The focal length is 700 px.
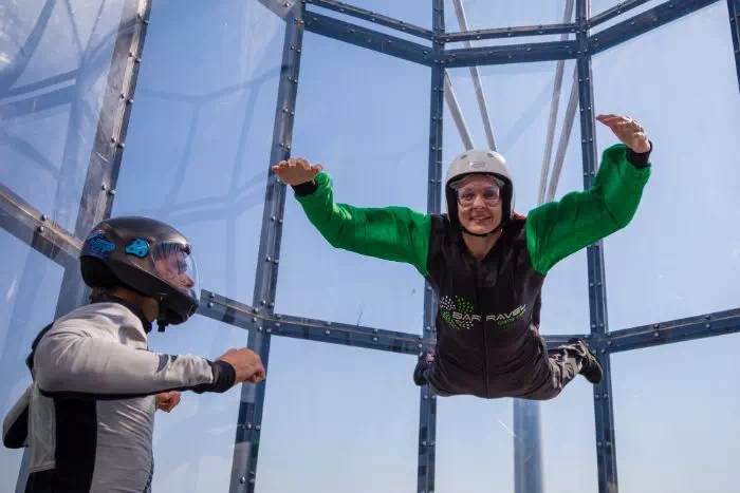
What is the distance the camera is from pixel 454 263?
306 cm

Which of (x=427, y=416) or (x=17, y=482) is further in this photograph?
(x=427, y=416)

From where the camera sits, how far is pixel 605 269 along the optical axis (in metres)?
5.12

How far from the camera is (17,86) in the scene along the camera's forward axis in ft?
10.00

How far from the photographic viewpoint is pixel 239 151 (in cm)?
477

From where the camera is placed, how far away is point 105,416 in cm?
165

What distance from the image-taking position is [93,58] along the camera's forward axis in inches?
147

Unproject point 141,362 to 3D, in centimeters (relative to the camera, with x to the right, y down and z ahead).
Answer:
(-52, 26, 158)

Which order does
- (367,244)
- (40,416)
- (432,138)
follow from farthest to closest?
(432,138)
(367,244)
(40,416)

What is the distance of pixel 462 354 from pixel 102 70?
8.11 ft

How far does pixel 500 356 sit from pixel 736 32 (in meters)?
3.21

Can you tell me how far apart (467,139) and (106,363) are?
4.46m

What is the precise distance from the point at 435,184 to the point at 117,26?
256 cm

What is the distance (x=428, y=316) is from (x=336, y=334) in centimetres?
73

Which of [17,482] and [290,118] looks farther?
[290,118]

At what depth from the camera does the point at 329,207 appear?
282 cm

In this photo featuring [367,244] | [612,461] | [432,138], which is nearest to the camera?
[367,244]

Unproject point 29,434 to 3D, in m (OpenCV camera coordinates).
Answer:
(-0.85, 0.47, 1.74)

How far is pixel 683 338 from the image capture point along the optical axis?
466cm

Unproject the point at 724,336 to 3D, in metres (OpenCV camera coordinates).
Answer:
(2.29, 0.58, 4.52)

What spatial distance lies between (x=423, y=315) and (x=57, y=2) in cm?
312

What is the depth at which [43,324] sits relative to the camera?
3.24 m

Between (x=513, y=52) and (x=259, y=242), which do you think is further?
(x=513, y=52)
